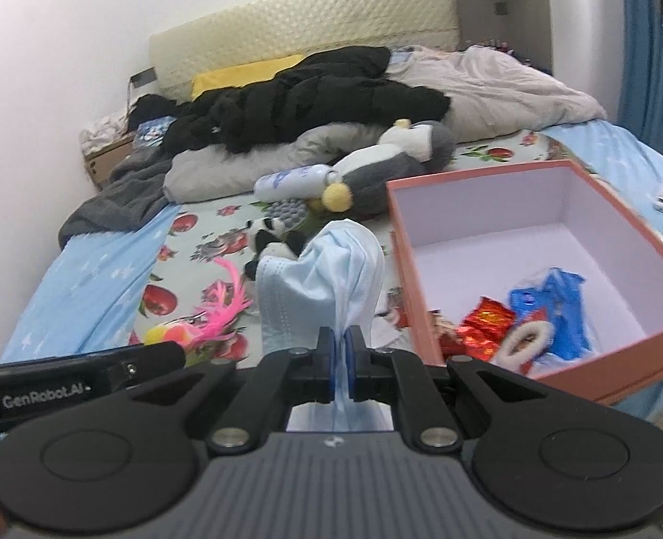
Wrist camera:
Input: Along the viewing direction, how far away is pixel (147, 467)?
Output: 4.6 cm.
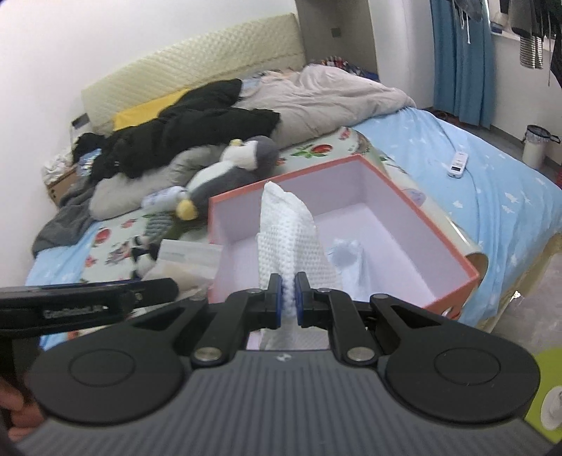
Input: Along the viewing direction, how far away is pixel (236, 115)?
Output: 72.1 cm.
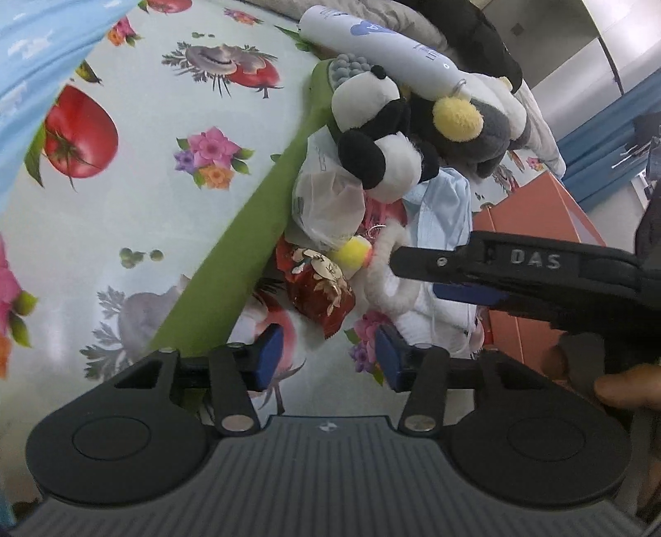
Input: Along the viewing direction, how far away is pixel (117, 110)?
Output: 16.5 cm.
